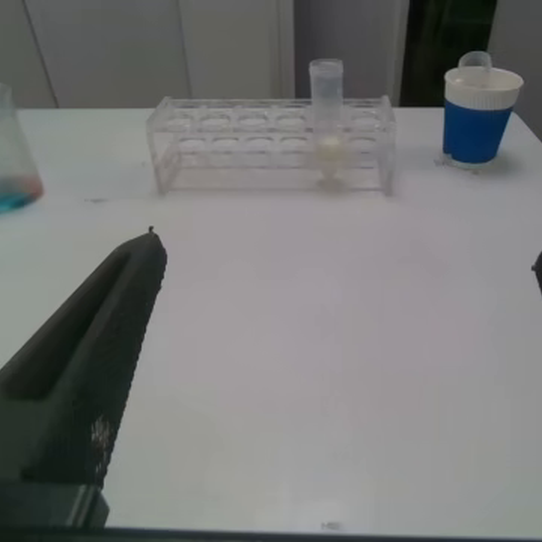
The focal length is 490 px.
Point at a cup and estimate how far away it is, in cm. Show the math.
Position in the image: (482, 89)
Opposite edges: (445, 99), (506, 122)
Apparent size = √((506 - 445)² + (122 - 99)²) = 65 px
Actual size ≈ 6.6 cm
Distance from the camera = focal length × actual size / apparent size = 490 × 6.6 / 65 = 49.8 cm
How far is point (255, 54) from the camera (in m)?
1.118
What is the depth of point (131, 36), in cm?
129.7
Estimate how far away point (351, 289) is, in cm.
38.0
